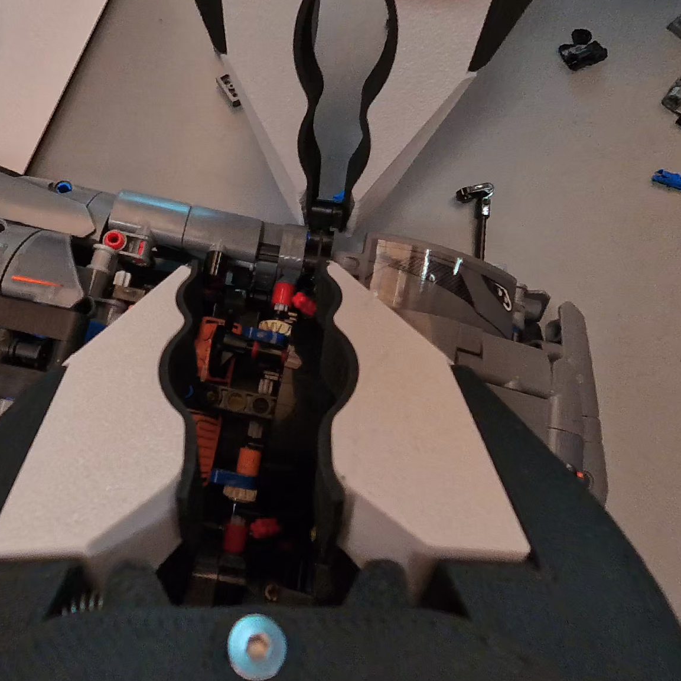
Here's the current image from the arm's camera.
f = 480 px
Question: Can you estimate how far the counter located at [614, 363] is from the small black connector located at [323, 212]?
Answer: ~141 millimeters

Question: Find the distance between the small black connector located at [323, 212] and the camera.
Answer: ~155 millimeters

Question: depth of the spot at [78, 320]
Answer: ~112 millimeters

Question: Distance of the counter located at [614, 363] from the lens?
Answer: ~219 millimeters

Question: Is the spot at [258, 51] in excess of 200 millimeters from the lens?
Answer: no

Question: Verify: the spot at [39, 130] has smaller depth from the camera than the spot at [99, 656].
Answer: no

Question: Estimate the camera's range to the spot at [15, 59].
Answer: ~190 millimeters

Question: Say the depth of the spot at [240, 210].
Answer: ~201 millimeters

